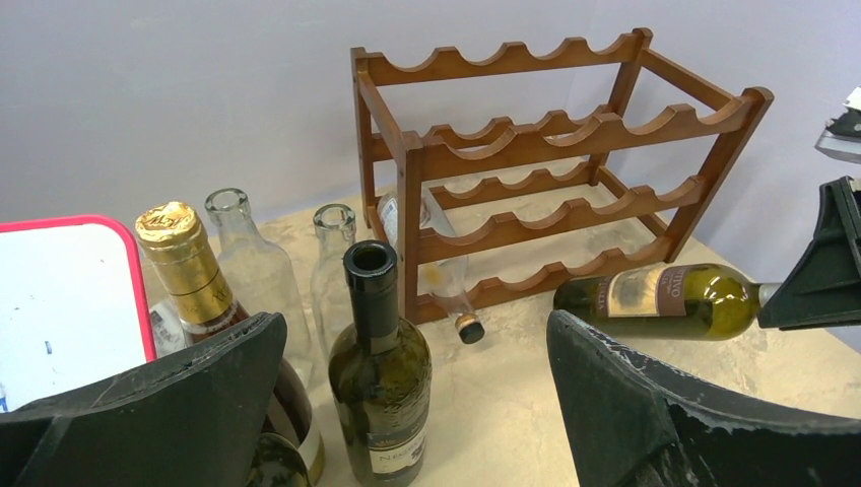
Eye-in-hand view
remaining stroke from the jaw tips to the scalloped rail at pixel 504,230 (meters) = 0.267
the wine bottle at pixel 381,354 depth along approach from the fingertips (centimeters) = 5.8
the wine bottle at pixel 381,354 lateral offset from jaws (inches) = left 1.1
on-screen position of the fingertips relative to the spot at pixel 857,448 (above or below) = above
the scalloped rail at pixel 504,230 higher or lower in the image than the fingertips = higher
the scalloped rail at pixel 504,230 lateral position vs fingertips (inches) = right 3.3
